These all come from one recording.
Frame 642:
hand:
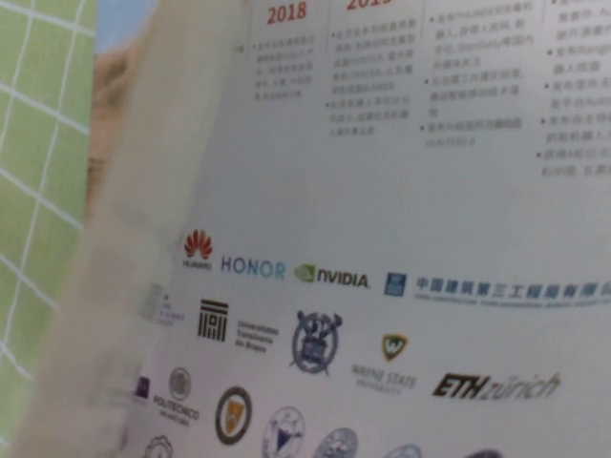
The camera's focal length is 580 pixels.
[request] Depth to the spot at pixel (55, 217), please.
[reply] 26 cm.
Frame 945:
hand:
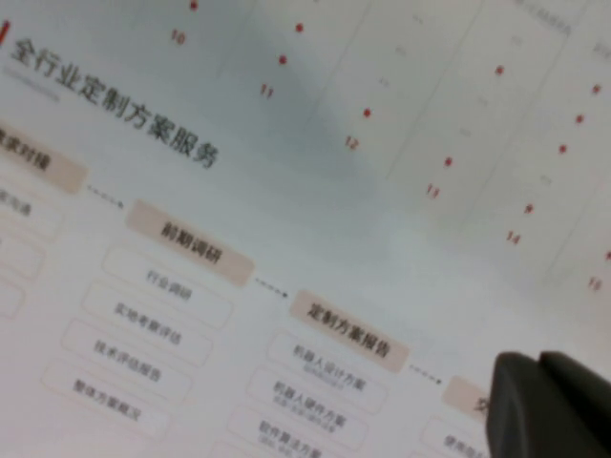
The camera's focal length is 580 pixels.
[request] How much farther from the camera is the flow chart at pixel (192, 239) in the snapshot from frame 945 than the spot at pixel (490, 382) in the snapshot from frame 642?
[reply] 4 cm.
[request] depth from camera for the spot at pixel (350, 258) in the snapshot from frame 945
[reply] 17 cm.
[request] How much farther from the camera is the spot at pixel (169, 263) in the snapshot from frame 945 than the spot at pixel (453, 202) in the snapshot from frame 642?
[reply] 3 cm.
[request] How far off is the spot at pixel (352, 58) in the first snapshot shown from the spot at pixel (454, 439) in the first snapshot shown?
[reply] 11 cm.
